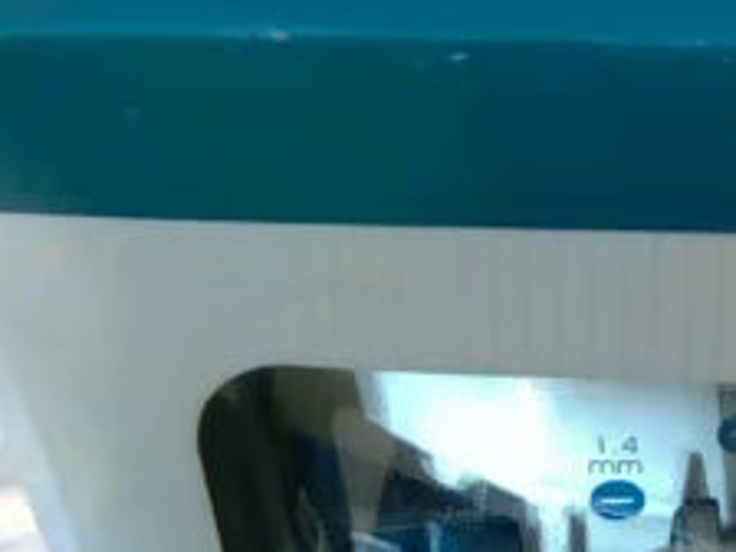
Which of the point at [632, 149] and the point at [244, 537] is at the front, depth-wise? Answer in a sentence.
I'd say the point at [632, 149].

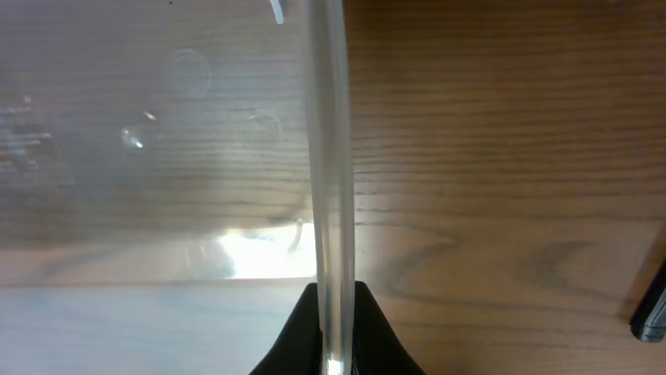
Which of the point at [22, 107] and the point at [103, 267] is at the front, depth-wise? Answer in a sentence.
I'd say the point at [22, 107].

